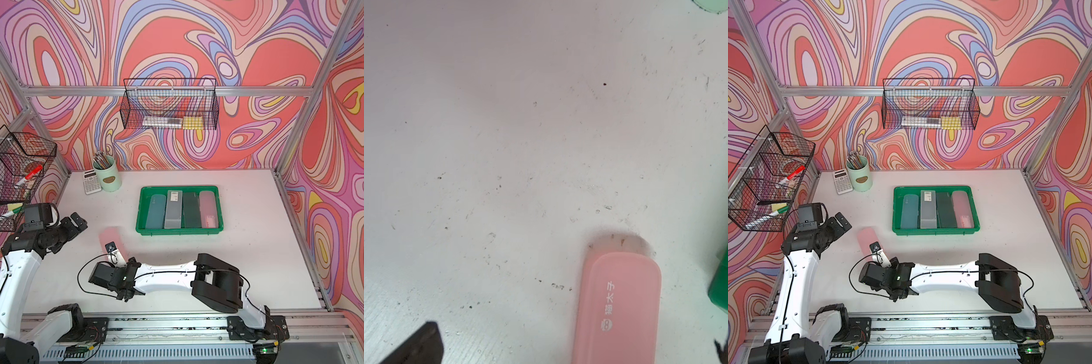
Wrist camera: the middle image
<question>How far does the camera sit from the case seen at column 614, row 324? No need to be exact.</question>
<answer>Approx. 0.27 m</answer>
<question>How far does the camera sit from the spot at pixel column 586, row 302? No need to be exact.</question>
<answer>Approx. 0.26 m</answer>
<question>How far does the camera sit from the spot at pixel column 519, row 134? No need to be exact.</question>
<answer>Approx. 0.26 m</answer>
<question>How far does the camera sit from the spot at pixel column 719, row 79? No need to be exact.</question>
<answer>Approx. 0.32 m</answer>
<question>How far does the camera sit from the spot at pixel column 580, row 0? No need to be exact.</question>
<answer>Approx. 0.28 m</answer>
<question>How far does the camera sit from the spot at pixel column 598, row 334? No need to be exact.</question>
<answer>Approx. 0.26 m</answer>
